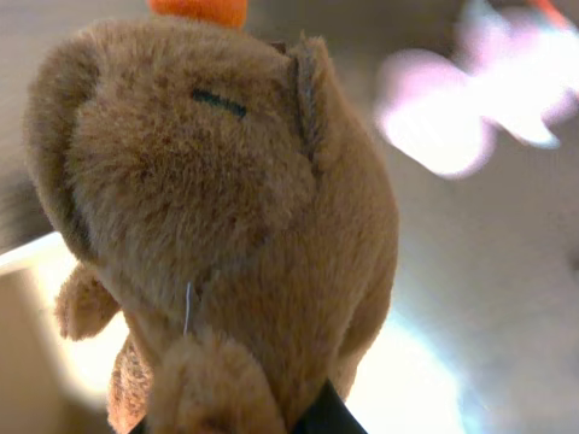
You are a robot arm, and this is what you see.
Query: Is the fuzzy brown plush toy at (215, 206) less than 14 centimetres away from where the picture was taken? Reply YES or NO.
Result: YES
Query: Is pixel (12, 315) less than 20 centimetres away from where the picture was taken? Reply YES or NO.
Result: NO
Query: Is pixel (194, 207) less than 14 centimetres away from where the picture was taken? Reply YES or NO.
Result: YES
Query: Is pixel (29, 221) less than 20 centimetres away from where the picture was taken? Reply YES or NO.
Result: NO
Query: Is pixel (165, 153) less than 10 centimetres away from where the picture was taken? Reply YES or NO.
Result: YES
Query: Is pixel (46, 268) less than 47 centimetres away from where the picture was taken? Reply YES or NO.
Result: YES
